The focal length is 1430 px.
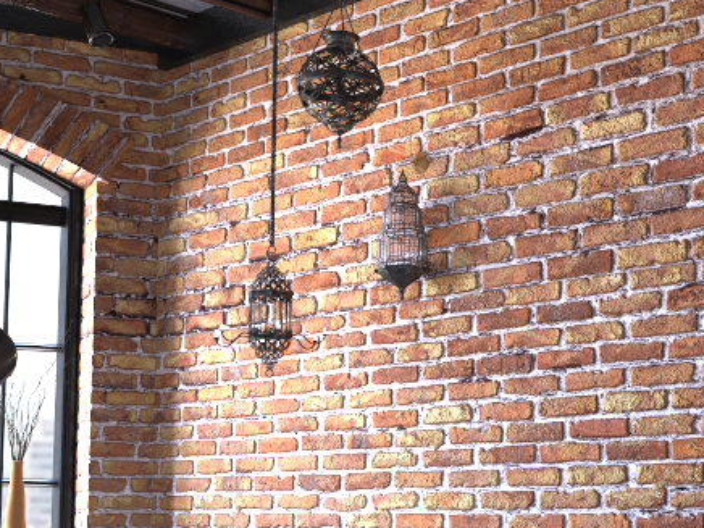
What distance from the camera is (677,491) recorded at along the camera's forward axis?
368 cm

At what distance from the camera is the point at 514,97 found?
4.32m

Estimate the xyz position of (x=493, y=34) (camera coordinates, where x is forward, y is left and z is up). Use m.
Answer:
(4.42, -0.43, 0.70)

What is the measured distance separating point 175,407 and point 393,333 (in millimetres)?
1222

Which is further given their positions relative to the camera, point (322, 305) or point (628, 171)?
point (322, 305)

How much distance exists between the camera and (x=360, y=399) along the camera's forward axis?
15.3 feet

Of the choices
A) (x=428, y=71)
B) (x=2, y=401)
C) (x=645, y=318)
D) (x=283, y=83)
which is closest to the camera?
(x=645, y=318)

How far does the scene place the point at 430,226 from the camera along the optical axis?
4.53 m

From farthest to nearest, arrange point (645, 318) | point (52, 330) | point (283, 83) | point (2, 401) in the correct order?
point (52, 330) > point (2, 401) > point (283, 83) > point (645, 318)

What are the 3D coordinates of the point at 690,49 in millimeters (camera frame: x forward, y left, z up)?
(3833, -910, 580)

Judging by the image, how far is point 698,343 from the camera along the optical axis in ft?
12.1

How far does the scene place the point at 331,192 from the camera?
4.92 meters

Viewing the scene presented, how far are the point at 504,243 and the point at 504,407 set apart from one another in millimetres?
494

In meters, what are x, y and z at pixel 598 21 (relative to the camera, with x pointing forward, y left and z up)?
(4.11, -0.71, 0.69)

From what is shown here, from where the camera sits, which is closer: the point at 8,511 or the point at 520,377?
the point at 520,377

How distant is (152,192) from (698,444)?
2.75 meters

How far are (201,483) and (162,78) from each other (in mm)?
1614

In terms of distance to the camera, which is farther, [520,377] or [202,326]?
[202,326]

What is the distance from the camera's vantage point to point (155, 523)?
215 inches

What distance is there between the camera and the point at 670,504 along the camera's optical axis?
12.1 ft

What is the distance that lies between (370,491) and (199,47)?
74.9 inches

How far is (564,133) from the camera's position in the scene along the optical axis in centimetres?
414

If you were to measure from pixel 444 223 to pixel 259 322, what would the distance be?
67cm
